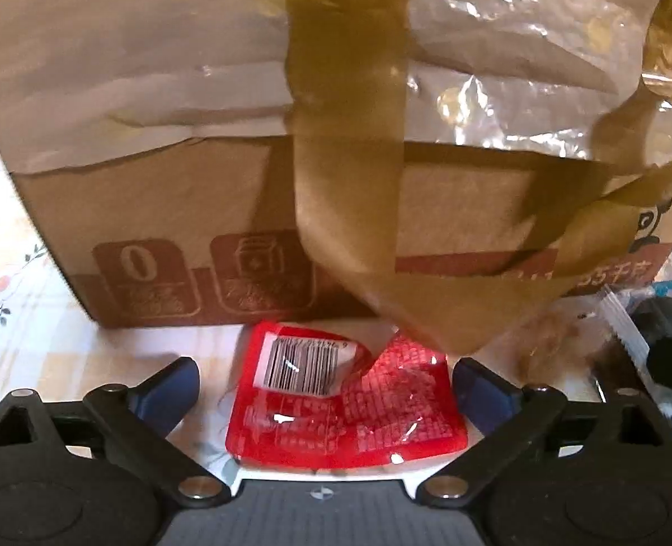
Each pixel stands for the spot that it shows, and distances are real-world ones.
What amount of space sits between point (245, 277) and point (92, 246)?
0.187 feet

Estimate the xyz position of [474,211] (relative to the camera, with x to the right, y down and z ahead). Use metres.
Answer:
(0.044, -0.019, 0.127)

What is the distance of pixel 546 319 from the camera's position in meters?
0.172

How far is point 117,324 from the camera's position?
0.535 ft

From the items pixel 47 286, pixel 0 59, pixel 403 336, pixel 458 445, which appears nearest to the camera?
pixel 0 59

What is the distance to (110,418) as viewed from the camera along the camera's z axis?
76 millimetres

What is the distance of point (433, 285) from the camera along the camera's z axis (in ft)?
0.368

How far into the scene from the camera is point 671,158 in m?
0.109

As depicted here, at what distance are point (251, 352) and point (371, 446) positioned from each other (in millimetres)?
55

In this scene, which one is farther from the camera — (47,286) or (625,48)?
(47,286)

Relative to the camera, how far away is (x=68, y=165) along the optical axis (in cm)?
10.4

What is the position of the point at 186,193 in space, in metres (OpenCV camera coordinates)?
(-0.045, -0.024, 0.118)

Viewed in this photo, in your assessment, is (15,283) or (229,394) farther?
(15,283)

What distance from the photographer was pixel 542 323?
171 millimetres

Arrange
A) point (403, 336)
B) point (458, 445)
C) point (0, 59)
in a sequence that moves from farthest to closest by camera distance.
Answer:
1. point (403, 336)
2. point (458, 445)
3. point (0, 59)

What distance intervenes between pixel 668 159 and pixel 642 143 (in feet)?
0.057

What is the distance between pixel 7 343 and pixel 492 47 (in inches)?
9.12

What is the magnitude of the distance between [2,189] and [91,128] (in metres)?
0.248

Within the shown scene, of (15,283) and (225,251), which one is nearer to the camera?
(225,251)

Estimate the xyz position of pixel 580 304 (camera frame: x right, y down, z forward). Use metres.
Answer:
(0.119, 0.015, 0.178)

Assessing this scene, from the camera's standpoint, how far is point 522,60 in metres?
0.092

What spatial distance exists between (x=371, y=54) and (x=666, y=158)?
0.110m

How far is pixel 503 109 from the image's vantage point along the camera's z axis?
10.1 cm
